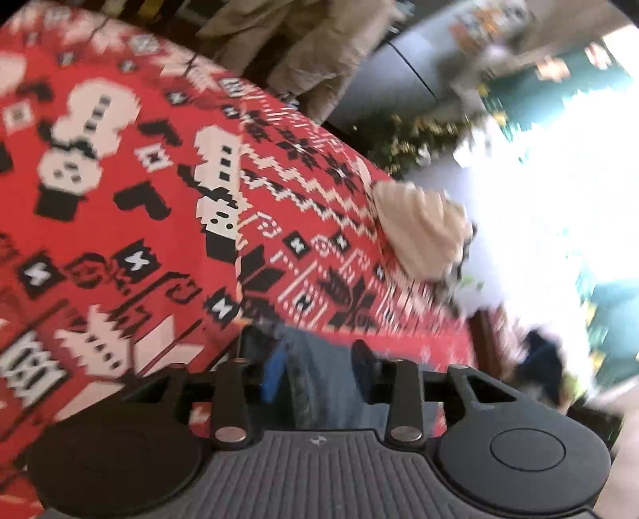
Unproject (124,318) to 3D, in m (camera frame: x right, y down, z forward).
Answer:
(-0.115, 0.024, 0.147)

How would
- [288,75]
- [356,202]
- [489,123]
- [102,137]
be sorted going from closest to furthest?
[102,137] < [356,202] < [288,75] < [489,123]

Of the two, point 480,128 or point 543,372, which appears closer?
point 543,372

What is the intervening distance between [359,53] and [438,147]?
0.83 meters

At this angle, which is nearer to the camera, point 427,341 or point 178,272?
point 178,272

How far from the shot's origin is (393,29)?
3.328 feet

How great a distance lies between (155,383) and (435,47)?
5.595ft

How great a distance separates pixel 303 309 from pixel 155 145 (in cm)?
19.2

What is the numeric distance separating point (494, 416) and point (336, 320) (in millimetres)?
233

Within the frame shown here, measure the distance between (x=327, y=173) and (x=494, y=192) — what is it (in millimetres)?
1168

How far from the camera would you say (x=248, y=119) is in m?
0.30

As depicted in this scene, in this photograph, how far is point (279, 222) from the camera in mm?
278

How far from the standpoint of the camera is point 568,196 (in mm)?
826

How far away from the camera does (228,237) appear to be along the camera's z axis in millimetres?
228

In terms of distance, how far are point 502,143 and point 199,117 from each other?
1352mm

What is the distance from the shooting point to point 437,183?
56.26 inches

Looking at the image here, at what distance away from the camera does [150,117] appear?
0.20m

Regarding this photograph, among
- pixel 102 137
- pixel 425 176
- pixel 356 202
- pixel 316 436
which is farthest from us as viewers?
pixel 425 176

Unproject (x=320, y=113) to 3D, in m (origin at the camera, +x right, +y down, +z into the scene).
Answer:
(0.003, -0.636, 1.027)

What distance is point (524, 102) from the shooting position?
953mm

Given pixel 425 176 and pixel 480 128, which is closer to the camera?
pixel 480 128

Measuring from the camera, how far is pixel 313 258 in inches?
11.73

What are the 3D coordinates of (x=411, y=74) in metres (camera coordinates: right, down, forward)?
(0.493, -1.091, 1.266)
